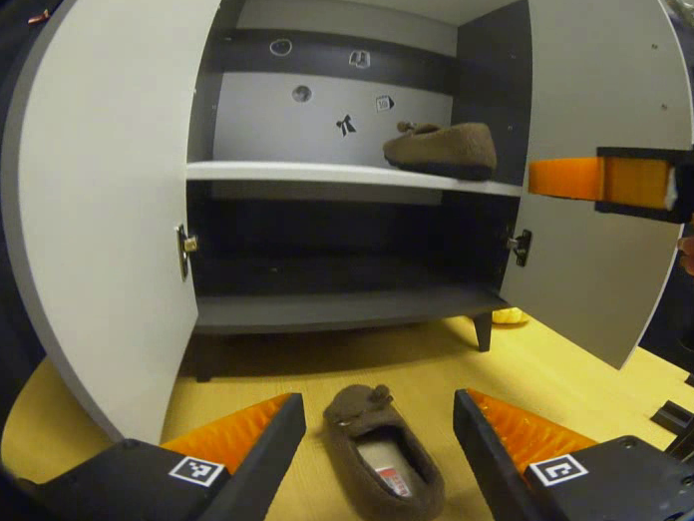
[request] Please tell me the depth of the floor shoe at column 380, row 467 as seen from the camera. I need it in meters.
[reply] 0.284 meters
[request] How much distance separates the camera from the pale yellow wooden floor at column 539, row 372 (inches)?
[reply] 17.9 inches
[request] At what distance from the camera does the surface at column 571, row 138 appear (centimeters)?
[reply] 31.1 centimeters
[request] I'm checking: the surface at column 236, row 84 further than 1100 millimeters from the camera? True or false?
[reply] false
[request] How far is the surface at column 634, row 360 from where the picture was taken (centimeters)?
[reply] 44.3 centimeters
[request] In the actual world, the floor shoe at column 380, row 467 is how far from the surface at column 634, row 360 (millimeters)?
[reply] 602 millimeters
